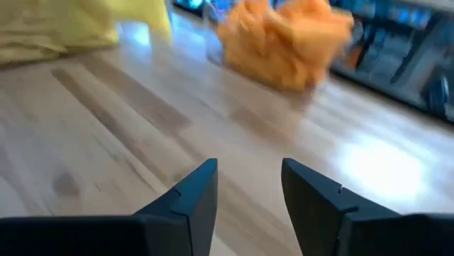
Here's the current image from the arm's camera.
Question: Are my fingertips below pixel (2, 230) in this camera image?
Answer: no

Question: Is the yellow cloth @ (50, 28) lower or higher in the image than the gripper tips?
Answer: higher

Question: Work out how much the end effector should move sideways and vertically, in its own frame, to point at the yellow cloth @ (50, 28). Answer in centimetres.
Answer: 29.2 centimetres left, 7.8 centimetres up

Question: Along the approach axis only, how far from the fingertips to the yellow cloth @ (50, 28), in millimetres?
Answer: 289 millimetres

